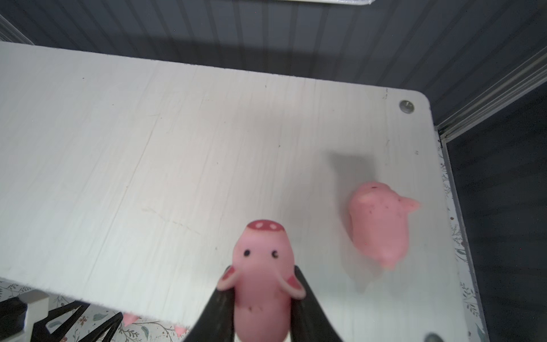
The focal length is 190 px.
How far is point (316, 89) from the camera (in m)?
0.179
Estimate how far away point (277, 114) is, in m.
0.170
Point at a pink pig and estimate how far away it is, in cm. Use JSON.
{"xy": [379, 209], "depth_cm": 11.3}
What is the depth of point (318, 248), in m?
0.129
